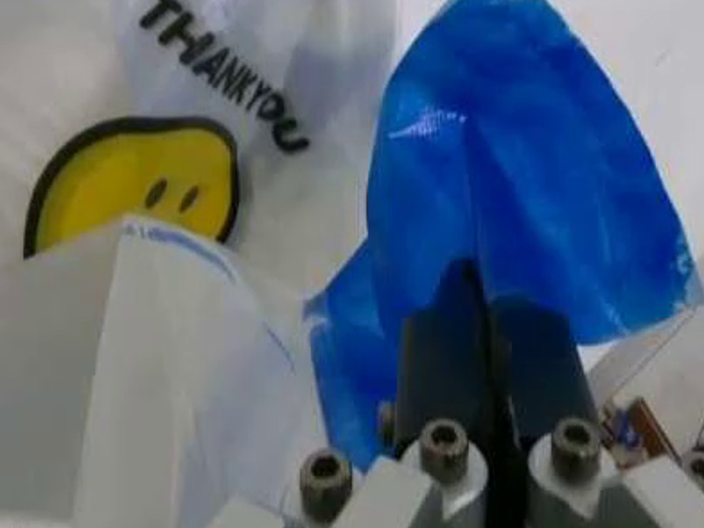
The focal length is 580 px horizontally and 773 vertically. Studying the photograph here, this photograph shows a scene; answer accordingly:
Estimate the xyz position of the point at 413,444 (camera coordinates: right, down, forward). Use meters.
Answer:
(0.010, 0.021, 0.087)

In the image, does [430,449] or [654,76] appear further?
[654,76]

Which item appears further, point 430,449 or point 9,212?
point 9,212

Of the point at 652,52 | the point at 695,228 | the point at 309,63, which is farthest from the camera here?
the point at 695,228

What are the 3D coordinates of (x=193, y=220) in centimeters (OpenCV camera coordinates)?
(-9.4, -1.9, 36.8)

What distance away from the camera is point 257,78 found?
33.9 cm

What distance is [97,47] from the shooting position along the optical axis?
0.286 m

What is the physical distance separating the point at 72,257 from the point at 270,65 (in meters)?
0.129

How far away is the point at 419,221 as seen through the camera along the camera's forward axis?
132 millimetres

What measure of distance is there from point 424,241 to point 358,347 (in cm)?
3.6

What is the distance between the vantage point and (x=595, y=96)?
0.114 m

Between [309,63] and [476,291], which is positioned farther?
[309,63]

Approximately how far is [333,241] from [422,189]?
0.929ft

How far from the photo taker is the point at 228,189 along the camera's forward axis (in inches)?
15.15

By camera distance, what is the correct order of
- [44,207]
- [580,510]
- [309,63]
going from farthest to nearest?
[309,63] > [44,207] > [580,510]

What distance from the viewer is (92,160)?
11.19 inches

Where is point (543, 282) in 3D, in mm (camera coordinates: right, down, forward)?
(42, 3, 123)

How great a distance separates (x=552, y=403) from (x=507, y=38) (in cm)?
5.6

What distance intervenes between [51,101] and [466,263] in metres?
0.236

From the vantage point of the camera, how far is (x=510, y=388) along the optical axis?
92 mm

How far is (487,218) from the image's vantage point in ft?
0.408

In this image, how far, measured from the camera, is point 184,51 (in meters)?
0.283

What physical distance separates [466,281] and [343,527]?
5.9 centimetres
